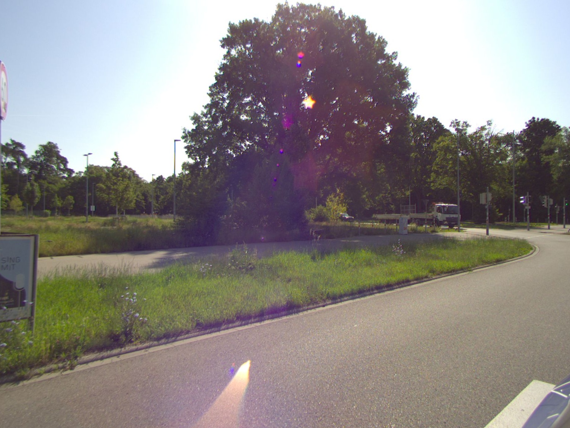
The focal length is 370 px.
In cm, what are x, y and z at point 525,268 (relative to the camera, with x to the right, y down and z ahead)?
(661, 145, 1058)

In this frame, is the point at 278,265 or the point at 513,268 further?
the point at 513,268

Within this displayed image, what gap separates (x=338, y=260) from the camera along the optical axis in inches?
383

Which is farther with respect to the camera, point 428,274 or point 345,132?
point 345,132

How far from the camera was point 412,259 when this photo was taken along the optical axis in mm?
10718

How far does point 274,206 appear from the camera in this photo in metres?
17.6

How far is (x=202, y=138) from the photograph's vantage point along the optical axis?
99.2ft

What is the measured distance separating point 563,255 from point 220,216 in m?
14.0

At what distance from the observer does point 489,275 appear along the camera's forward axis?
947 cm

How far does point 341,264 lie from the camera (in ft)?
31.4

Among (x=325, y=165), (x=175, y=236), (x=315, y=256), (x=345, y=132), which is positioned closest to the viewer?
(x=315, y=256)

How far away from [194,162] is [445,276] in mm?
25531

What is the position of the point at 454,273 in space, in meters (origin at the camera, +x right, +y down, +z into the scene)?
(4.32, 1.45, 9.72)

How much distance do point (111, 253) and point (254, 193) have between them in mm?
7993

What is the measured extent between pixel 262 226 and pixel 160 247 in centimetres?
639

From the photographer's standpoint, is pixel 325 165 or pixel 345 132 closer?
pixel 345 132

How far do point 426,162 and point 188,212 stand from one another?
70060mm

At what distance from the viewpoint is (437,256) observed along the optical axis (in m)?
11.5

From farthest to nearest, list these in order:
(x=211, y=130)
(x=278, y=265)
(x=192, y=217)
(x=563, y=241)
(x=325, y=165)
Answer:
(x=325, y=165) > (x=211, y=130) > (x=563, y=241) > (x=192, y=217) > (x=278, y=265)

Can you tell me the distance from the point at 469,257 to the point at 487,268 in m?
1.02

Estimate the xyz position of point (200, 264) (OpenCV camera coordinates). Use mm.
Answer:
(-1754, 996, 7572)

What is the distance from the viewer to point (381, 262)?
32.6ft

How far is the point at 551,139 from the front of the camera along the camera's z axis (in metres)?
70.7
